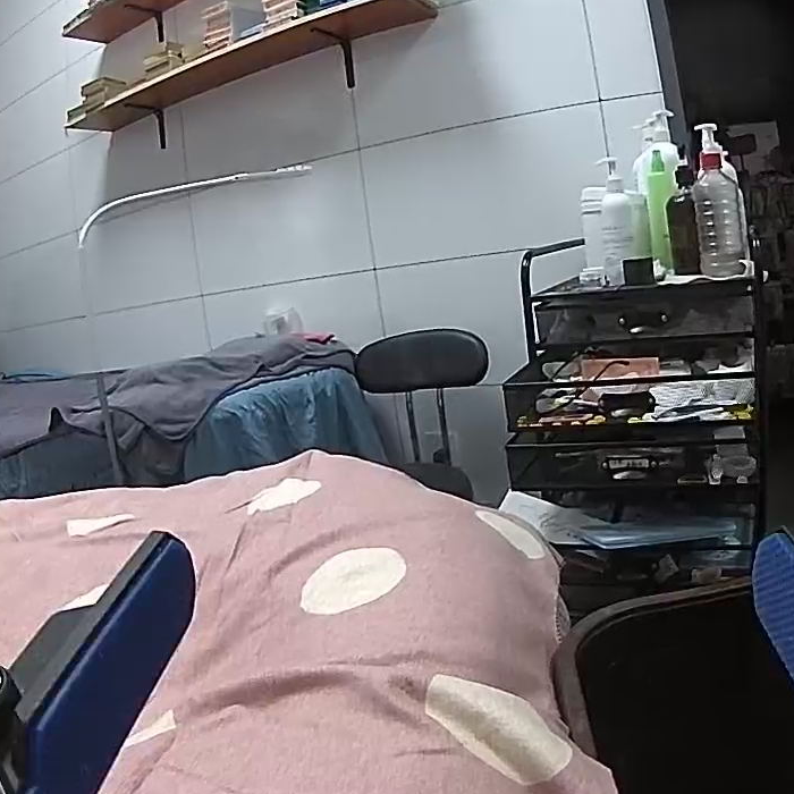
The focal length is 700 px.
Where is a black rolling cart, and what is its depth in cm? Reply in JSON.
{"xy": [659, 434], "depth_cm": 84.6}
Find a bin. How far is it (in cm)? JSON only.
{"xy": [672, 686], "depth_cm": 45.1}
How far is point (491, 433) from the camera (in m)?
1.604
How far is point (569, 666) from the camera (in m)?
0.388
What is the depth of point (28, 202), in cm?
225.2
